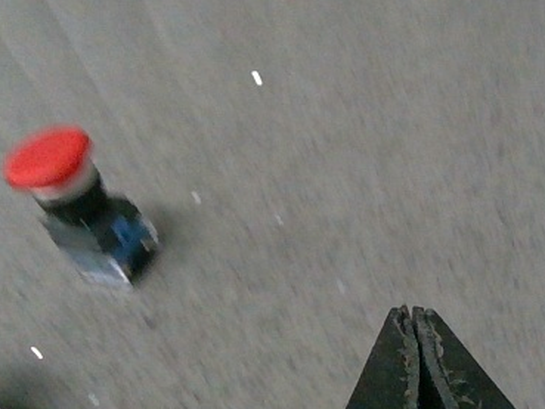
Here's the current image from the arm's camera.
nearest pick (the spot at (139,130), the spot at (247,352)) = the spot at (247,352)
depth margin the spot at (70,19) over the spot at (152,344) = 0.292 m
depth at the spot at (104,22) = 0.543 m
